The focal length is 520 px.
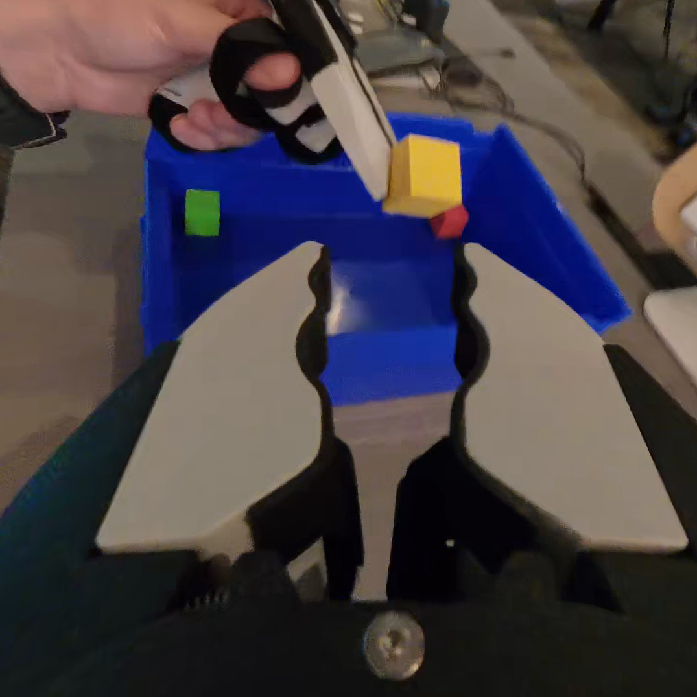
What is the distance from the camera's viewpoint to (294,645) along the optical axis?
0.054 meters

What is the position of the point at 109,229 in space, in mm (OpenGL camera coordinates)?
(-177, 93, -400)

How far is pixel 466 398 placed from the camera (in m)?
0.083

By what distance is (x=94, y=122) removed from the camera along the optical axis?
1.520 ft

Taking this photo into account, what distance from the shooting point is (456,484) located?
3.00 inches

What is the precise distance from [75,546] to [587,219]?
1.973 ft

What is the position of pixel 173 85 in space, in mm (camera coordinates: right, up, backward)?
(-86, 132, -252)

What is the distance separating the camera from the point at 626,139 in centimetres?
69.7

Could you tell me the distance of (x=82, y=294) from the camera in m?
0.367

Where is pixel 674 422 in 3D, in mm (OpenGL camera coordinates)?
(50, -11, -77)

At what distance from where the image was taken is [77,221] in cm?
39.8

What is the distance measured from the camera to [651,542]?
0.064m

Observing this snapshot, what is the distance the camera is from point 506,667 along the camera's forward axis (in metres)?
0.052
